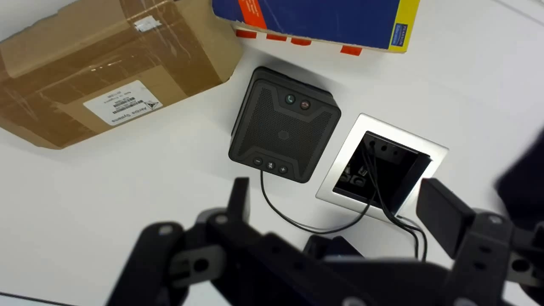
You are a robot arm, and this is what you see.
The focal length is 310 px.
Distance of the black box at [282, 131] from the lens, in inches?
15.6 inches

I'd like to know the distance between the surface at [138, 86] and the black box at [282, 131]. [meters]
0.179 meters

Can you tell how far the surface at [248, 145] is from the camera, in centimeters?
39.9 centimeters

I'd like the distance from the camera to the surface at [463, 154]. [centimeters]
50.9 centimeters

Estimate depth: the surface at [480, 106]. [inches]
18.7 inches

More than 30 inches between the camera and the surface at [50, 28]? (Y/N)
N

